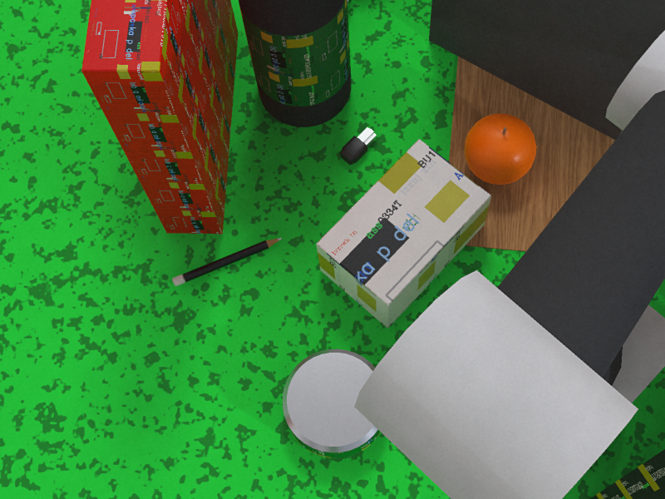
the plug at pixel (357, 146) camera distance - 930 millimeters
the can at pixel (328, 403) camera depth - 826 millimeters
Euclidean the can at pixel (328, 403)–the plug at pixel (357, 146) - 242 millimeters
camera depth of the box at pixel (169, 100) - 691 millimeters
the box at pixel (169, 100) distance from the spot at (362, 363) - 277 millimeters
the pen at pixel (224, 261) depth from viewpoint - 903 millimeters
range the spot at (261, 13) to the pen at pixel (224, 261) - 226 millimeters
